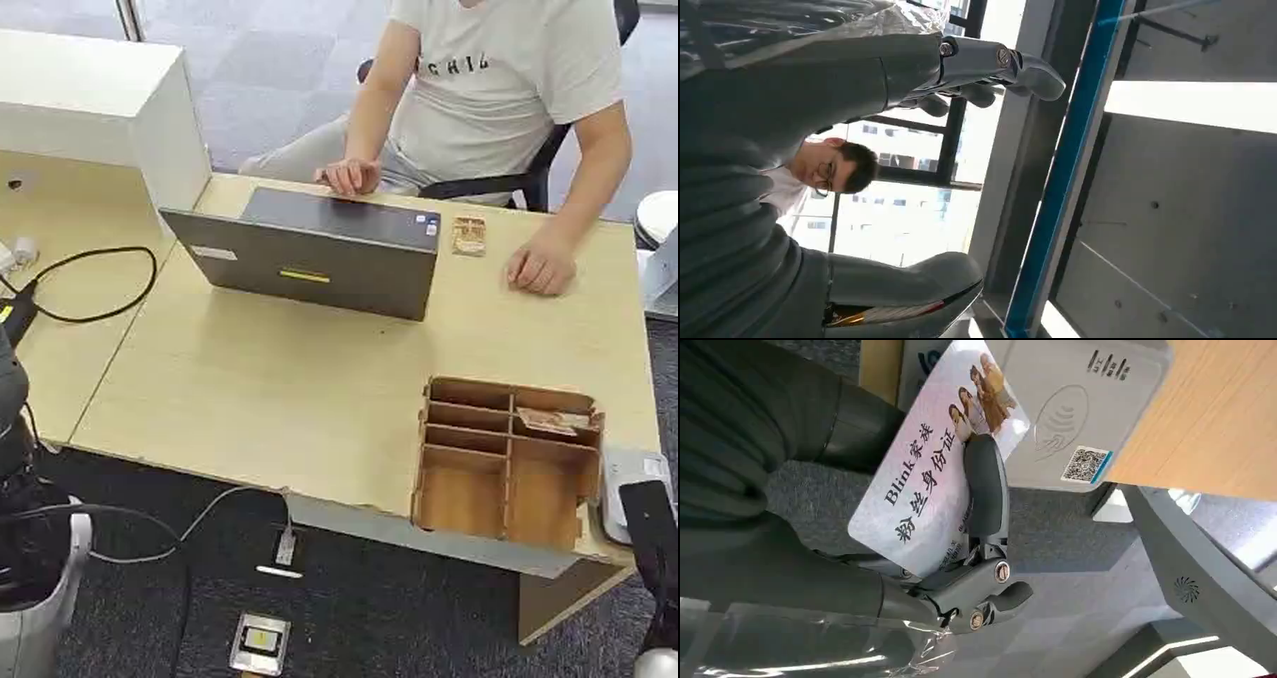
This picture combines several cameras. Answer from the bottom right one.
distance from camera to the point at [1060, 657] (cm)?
295.8

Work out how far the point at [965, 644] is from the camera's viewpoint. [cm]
211.9

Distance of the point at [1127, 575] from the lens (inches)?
86.3

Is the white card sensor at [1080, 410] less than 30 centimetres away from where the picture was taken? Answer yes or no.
Yes.

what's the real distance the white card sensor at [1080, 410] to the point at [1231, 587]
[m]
1.222

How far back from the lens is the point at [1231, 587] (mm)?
1016

